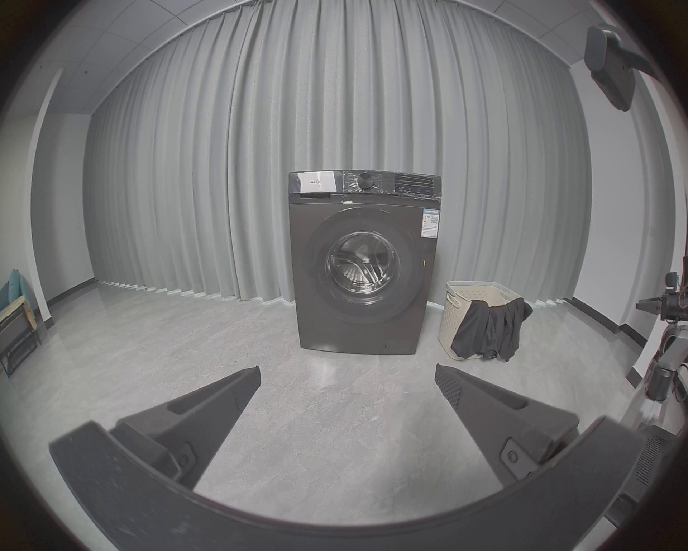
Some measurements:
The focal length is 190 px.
closer one (the point at (285, 307), the point at (298, 352)) ... The point at (298, 352)
the point at (196, 206) observed depth ... 119.0 centimeters
the point at (266, 307) vs the point at (264, 164) farther ... The point at (266, 307)
